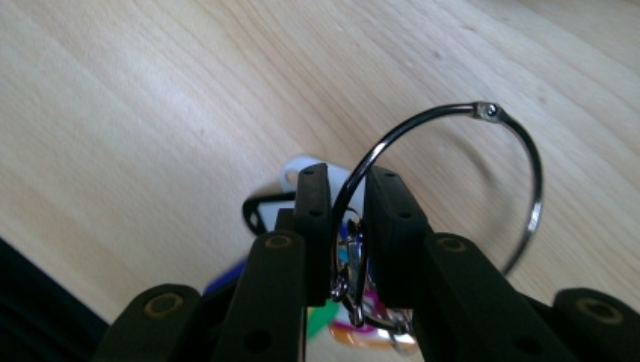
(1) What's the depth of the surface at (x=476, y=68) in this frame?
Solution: Close to 13.4 centimetres.
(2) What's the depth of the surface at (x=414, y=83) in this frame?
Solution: Close to 13.6 centimetres.
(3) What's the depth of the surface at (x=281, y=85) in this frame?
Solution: Close to 13.8 centimetres.
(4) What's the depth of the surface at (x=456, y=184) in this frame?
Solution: Close to 14.4 centimetres.
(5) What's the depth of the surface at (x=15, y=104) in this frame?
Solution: Close to 14.5 centimetres.
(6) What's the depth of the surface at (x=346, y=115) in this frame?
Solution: Close to 14.0 centimetres.
